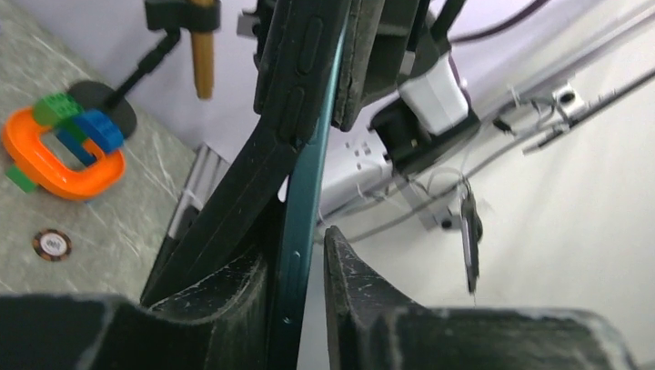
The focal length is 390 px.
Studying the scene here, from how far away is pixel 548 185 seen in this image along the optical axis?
1.151 m

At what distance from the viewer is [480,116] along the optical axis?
77.2cm

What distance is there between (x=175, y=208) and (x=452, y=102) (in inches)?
17.73

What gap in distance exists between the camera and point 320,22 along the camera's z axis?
0.098 m

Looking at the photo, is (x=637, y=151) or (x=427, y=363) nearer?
(x=427, y=363)

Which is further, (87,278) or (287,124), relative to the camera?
(87,278)

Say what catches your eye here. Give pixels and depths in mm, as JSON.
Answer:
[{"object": "black phone case", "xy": [226, 219], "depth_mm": 107}, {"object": "teal phone", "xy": [304, 210], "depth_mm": 105}]

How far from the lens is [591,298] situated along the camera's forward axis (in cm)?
156.1

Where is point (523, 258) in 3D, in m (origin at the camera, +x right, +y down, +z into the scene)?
(0.674, 0.253, 1.357)

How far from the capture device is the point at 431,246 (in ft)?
4.151

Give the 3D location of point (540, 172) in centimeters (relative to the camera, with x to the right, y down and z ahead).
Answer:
(60.2, -3.6, 111.5)

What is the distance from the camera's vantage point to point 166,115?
29.55 inches

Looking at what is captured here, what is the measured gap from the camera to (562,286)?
4.888ft

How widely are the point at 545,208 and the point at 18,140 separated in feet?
4.216

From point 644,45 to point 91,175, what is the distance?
3.724 ft

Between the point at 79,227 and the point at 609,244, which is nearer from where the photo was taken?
the point at 79,227

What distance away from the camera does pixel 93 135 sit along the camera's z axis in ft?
1.659

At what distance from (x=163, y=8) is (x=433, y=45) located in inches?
15.28
